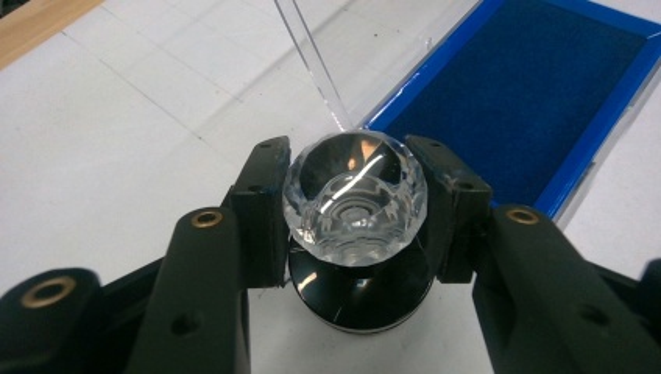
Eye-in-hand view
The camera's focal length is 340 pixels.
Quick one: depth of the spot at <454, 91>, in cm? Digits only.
15.5
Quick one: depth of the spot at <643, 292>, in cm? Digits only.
6.5
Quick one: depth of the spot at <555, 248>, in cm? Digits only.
6.7
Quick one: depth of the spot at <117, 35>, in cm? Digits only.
22.3
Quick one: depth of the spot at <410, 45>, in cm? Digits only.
19.1
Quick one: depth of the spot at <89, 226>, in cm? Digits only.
16.0
